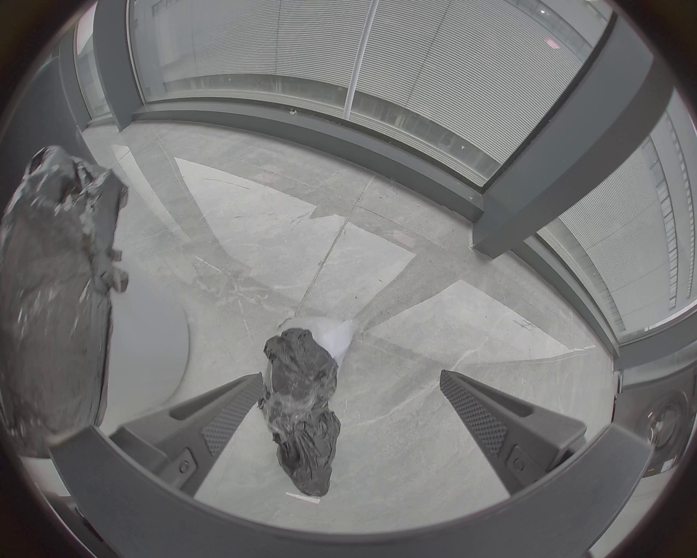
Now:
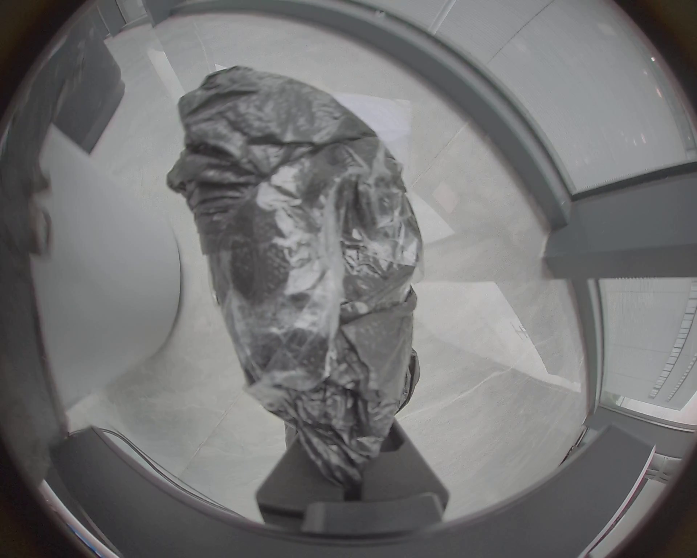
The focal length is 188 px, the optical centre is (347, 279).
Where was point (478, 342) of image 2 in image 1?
[434, 331]
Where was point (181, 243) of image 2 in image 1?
[187, 309]
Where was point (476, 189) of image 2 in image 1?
[390, 220]
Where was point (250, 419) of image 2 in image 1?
[257, 442]
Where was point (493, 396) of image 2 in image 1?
[477, 375]
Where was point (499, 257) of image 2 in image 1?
[426, 262]
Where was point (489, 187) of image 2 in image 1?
[401, 215]
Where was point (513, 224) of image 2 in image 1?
[431, 234]
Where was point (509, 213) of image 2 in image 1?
[425, 227]
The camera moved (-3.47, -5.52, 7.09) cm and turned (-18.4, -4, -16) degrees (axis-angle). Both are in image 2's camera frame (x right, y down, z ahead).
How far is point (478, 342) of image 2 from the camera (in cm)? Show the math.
Match in image 1: (434, 331)
Lens distortion: too large to triangulate
Estimated depth ≈ 21.8 cm
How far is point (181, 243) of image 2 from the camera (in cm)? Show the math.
Match in image 1: (187, 309)
Lens distortion: too large to triangulate
Estimated depth ≈ 15.6 cm
